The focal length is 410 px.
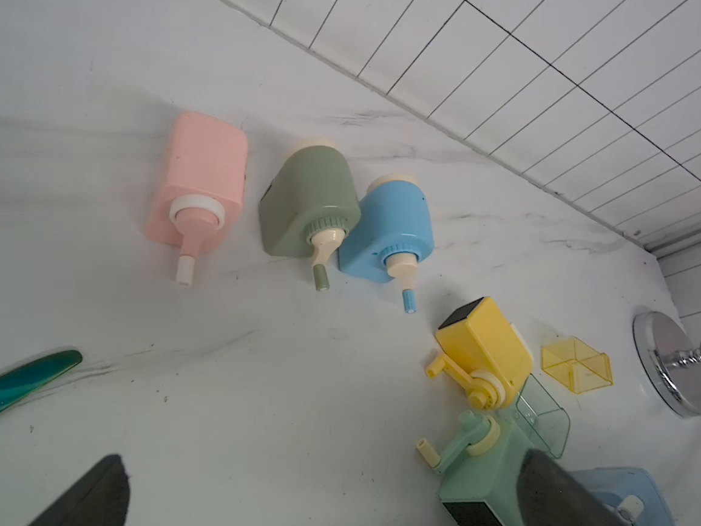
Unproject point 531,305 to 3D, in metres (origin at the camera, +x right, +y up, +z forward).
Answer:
(0.228, -0.049, 0.560)

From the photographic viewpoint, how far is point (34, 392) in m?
0.218

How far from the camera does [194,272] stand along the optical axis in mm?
301

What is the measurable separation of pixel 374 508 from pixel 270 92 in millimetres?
370

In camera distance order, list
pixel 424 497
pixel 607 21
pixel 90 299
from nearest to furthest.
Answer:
1. pixel 90 299
2. pixel 424 497
3. pixel 607 21

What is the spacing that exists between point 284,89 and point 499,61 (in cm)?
29.4

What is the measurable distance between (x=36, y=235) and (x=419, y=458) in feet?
1.090

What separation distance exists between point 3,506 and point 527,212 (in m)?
0.654

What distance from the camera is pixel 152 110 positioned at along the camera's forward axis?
33.0cm

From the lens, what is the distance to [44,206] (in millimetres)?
252

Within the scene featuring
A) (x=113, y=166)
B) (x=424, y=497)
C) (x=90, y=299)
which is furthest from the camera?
(x=424, y=497)

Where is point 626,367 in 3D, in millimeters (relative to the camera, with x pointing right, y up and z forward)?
(386, -136, 640)

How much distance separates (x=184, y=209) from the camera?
0.808 feet

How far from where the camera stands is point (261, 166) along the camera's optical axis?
37.9 cm

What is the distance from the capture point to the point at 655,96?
0.597m

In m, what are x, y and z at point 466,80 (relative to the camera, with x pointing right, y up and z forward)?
(0.155, 0.234, 0.566)

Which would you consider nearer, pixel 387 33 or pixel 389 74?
pixel 387 33

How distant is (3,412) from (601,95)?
2.348 ft

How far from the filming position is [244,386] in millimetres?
293

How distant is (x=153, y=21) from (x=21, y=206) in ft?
0.728

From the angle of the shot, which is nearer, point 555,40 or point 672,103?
point 555,40

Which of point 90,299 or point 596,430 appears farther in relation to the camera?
point 596,430

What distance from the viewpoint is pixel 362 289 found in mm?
396
